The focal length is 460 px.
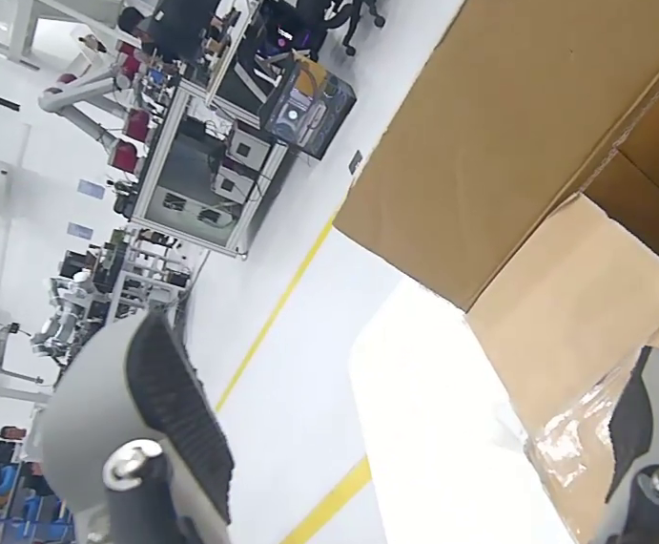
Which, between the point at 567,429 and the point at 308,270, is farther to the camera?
the point at 308,270

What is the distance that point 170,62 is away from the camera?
342.1cm

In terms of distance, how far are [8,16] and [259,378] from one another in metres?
7.028

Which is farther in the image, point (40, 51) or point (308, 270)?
point (40, 51)

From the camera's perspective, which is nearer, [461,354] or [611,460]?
[611,460]

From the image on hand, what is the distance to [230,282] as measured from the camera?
13.770ft

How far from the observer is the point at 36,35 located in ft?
22.245

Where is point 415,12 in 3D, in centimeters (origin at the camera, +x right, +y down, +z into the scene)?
(46.7, -141.3, 258.4)

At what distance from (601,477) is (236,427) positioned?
3033 mm

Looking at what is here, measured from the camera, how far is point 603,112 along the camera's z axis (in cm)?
25.4

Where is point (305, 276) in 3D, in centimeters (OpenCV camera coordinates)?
(-13.5, 2.7, 274.3)

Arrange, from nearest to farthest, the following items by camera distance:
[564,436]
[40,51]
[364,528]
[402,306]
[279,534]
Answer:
[564,436], [402,306], [364,528], [279,534], [40,51]

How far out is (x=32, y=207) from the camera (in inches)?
266.14

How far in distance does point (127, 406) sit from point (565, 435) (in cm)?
22.6

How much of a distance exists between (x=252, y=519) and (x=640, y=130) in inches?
102.16

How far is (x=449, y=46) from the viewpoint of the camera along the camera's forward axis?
0.873ft

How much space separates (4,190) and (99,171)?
1220 mm

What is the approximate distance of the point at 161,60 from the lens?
347.6cm

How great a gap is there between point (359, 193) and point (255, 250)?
139.53 inches

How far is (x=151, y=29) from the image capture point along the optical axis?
320.7cm

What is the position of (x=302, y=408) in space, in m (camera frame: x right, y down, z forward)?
(-0.136, 0.678, 2.265)

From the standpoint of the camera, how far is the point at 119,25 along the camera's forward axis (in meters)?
3.510

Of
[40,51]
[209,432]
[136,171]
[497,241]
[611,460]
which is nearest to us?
[209,432]
